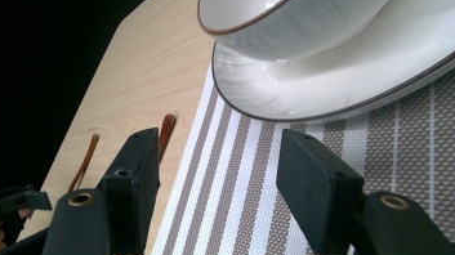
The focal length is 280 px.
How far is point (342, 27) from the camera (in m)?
0.124
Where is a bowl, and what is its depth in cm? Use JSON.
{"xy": [277, 16], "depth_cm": 11.5}
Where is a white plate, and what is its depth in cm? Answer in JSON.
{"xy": [329, 86], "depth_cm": 15.9}
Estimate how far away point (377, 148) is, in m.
0.132
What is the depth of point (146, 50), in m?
0.472
